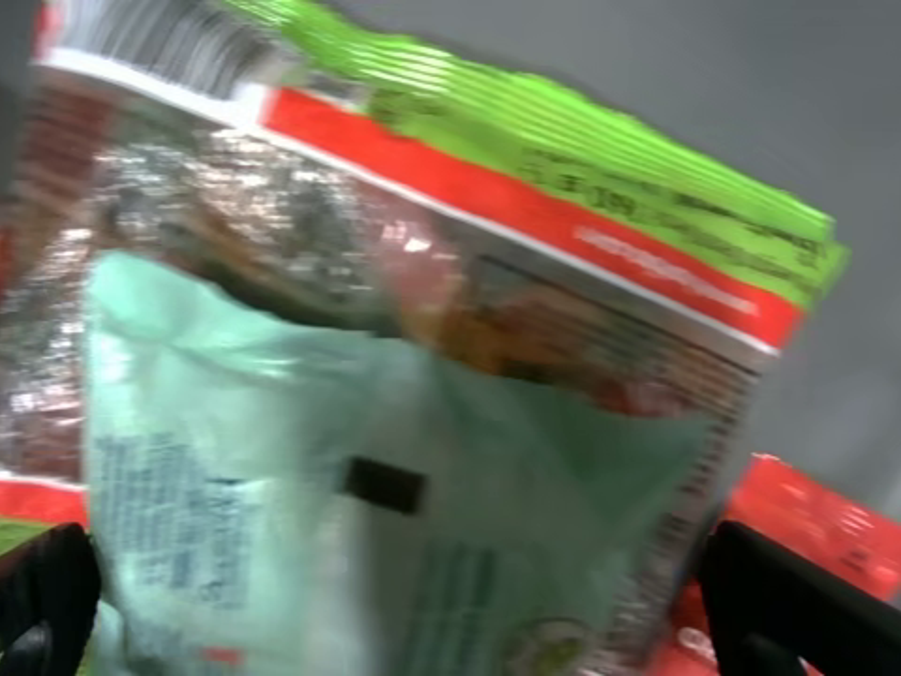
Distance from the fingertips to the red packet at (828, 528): 9 centimeters.
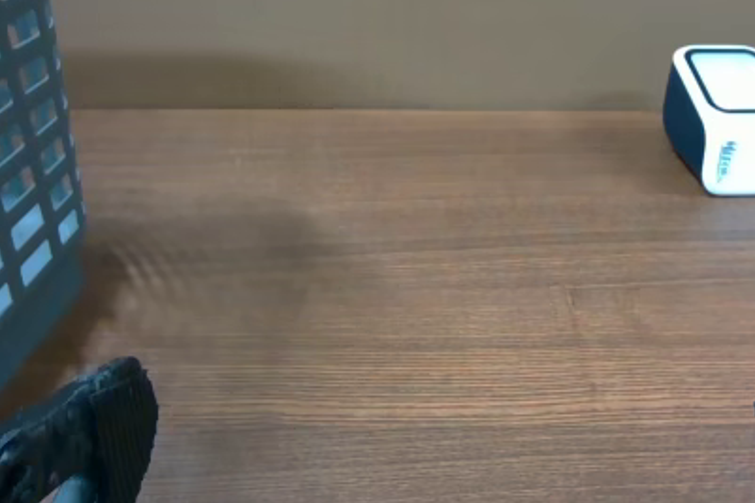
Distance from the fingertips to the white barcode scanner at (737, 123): 43 centimeters.
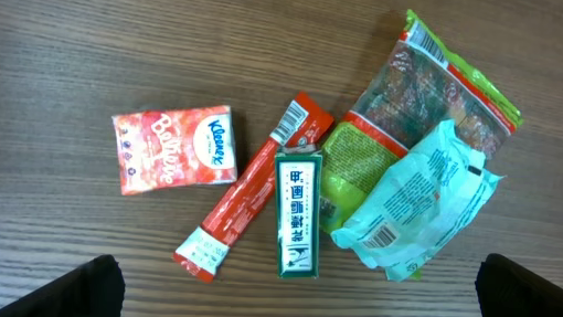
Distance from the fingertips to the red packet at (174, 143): 16 centimeters.
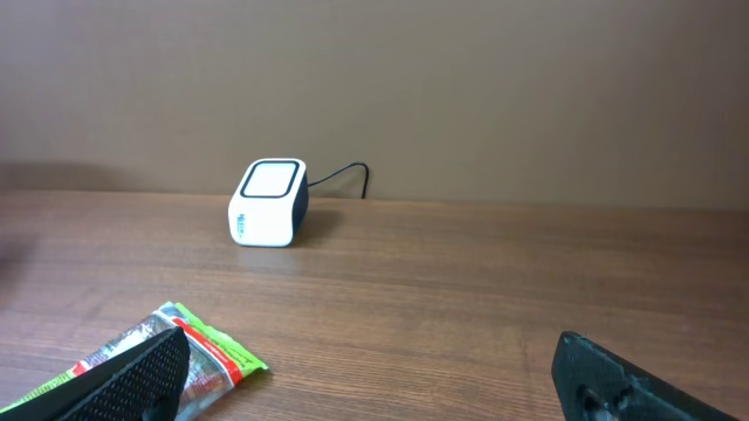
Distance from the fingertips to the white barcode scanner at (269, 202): 43 centimeters.
